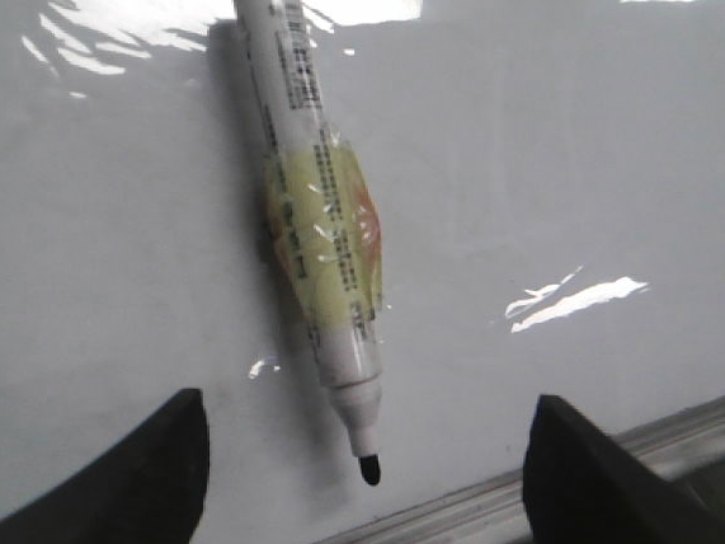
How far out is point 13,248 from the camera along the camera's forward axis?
0.487ft

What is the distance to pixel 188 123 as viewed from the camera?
165 millimetres

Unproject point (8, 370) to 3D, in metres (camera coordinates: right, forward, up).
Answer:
(-0.081, 0.147, -0.022)

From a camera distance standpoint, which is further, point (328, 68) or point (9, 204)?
point (328, 68)

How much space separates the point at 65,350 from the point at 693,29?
242 millimetres

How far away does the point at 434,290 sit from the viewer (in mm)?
188

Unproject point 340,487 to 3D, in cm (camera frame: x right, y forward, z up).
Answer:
(-0.6, 17.3, -5.9)

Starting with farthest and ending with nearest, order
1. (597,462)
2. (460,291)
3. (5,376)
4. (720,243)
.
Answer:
(720,243), (460,291), (5,376), (597,462)

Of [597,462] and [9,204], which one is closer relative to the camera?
[597,462]

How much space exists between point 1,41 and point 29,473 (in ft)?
0.333

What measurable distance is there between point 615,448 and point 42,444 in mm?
125

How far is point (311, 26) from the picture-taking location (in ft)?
0.588

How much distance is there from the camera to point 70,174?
154 millimetres

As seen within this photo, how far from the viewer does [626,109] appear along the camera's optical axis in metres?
0.222

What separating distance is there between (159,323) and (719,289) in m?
0.197

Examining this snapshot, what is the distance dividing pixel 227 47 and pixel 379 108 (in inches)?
1.80

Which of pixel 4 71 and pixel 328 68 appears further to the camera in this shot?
pixel 328 68

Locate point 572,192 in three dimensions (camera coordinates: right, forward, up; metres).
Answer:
(0.071, 0.210, 0.027)

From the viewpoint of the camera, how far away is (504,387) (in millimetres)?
194

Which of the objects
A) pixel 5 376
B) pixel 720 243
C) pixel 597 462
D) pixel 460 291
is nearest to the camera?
pixel 597 462

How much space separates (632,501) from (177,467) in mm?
63

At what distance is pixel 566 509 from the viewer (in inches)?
3.81

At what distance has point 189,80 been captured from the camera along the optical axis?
16.6 cm
